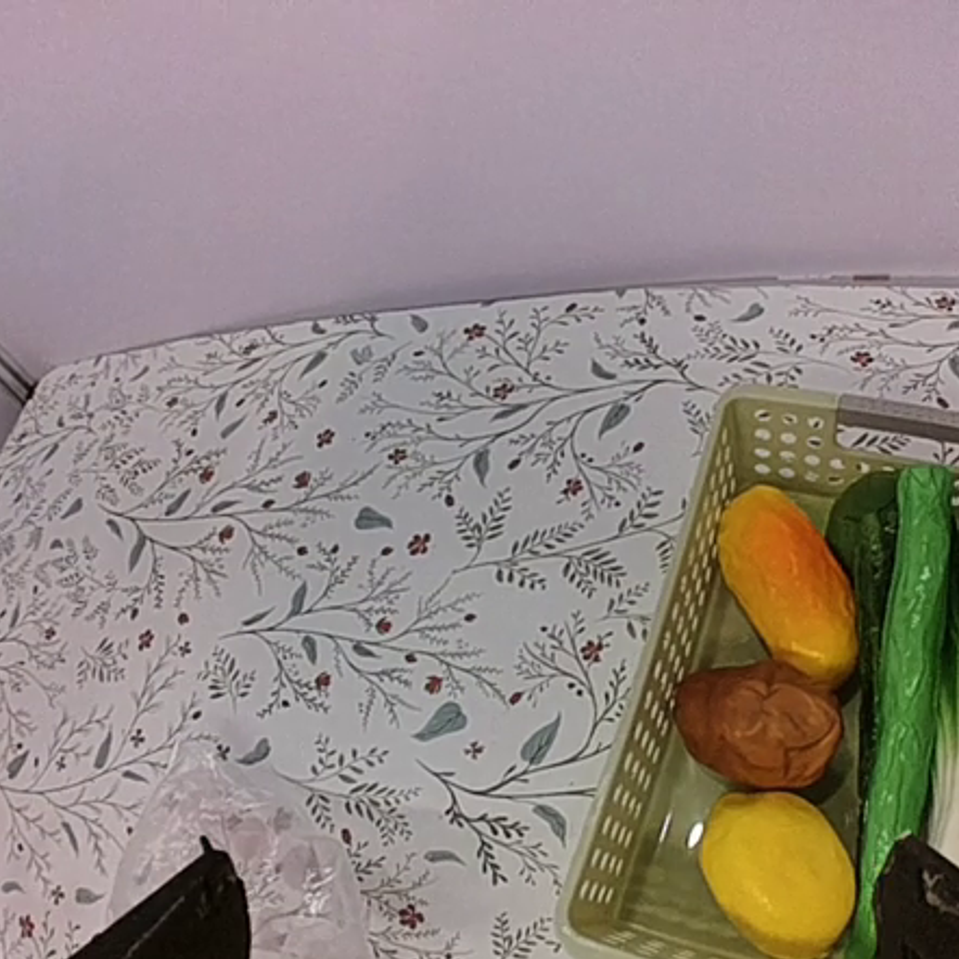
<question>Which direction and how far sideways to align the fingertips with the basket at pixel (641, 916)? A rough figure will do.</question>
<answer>Roughly 4 centimeters right for the basket at pixel (641, 916).</answer>
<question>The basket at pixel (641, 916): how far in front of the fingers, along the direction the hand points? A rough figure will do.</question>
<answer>15 centimeters.</answer>
